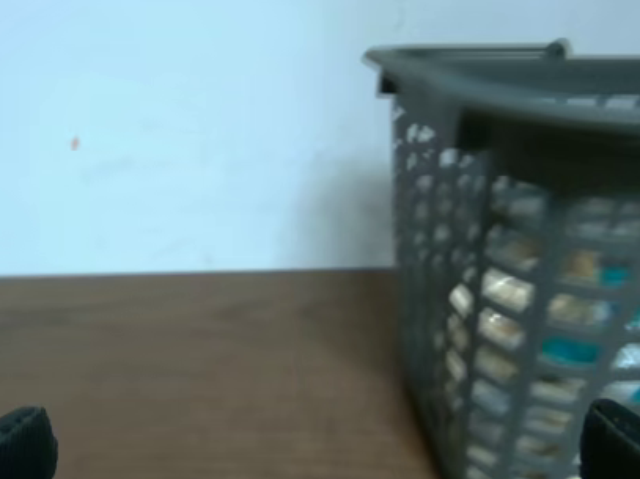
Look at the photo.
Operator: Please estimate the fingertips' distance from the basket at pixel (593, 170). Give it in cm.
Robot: 15.4
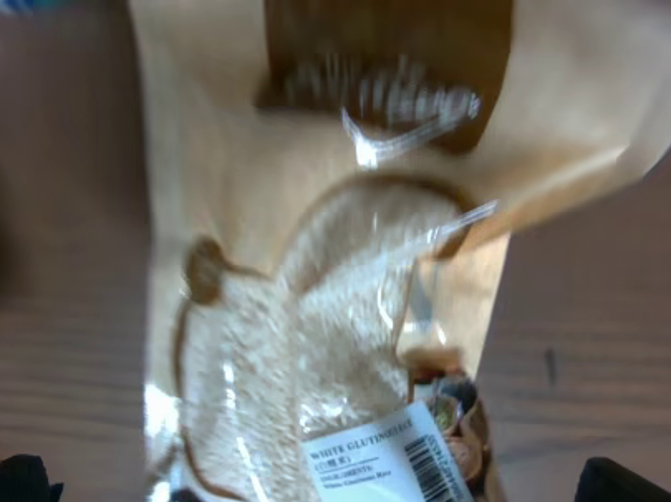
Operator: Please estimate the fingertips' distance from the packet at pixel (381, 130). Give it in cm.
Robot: 10.9
